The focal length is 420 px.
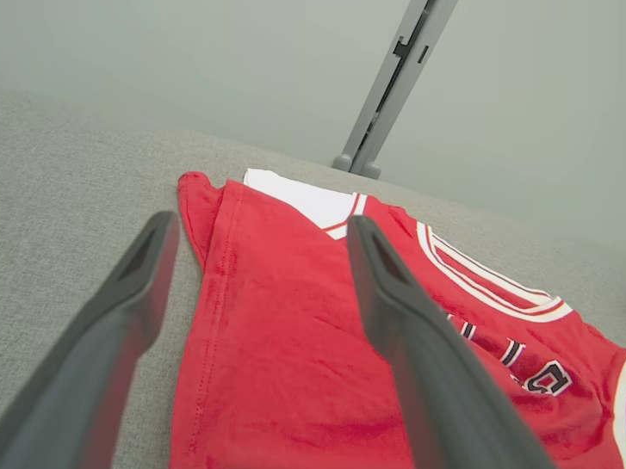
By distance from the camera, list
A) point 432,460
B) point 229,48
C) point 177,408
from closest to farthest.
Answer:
point 432,460 < point 177,408 < point 229,48

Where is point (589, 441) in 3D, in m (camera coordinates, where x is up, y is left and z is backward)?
(-0.141, -0.187, -0.316)

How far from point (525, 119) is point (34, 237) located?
950mm

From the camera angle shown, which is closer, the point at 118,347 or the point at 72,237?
the point at 118,347

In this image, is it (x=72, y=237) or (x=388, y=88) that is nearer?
(x=72, y=237)

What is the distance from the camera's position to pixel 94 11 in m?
0.68

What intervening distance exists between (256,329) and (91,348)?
0.20 m

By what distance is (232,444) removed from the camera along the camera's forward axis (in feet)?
0.71

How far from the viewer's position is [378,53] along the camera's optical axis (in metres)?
0.81

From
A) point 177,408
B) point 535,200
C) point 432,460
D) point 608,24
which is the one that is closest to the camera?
point 432,460

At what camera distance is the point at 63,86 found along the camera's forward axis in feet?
2.45

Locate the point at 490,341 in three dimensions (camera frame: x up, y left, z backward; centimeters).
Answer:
(-7.7, -12.8, -33.3)

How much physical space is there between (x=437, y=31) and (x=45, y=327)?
0.83m

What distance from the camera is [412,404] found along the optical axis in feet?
0.25

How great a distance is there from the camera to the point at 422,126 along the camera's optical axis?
923 millimetres

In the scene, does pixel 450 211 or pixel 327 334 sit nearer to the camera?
pixel 327 334

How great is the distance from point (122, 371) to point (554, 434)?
0.31 m

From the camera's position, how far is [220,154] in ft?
1.50

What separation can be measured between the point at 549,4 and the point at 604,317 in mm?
617

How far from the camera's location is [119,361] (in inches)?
2.72

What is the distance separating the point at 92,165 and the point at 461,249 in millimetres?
380

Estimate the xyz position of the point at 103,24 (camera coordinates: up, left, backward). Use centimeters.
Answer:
(38.6, 38.1, -69.6)

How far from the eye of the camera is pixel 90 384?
0.06 m
